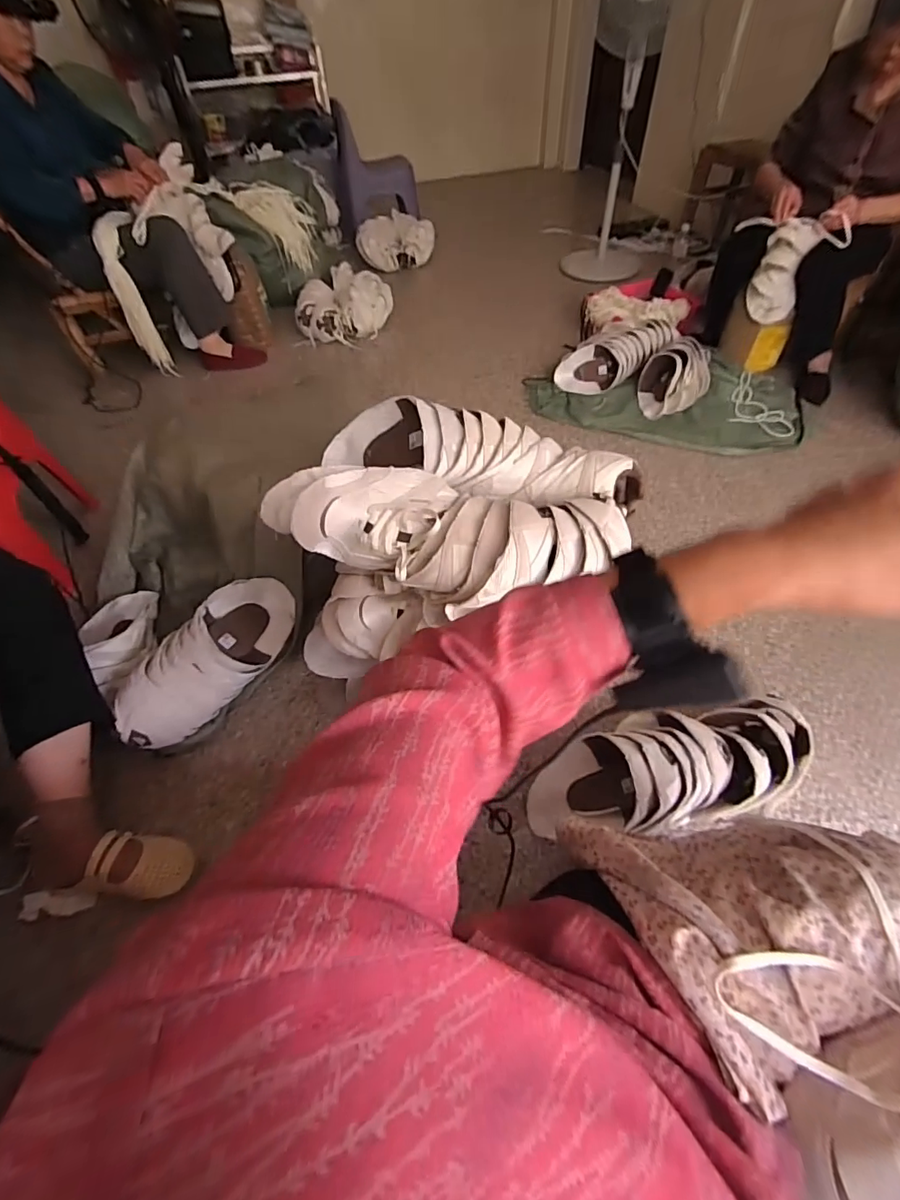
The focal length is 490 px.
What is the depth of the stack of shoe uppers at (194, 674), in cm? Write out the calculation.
Endpoints: (124, 742), (284, 585)
Physical span ≈ 44.5 cm
Span in the image = √((284 - 124)² + (742 - 585)²) = 224 px
Distance = focal length × physical span / span in the image = 490 × 44.5 / 224 = 97.3 cm
